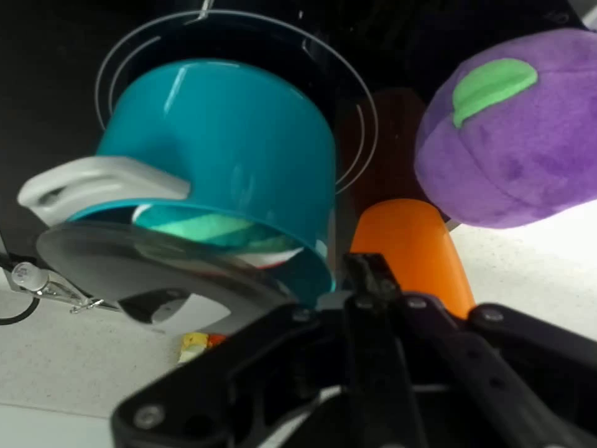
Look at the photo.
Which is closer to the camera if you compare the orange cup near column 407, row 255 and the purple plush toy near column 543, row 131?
purple plush toy
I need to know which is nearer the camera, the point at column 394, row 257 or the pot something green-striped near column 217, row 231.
pot something green-striped near column 217, row 231
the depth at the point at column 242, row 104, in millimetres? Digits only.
171
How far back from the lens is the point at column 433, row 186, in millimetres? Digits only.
180
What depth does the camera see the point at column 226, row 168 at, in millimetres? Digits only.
152
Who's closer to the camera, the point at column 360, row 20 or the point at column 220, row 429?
point at column 220, row 429
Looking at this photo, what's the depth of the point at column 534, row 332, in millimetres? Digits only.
115
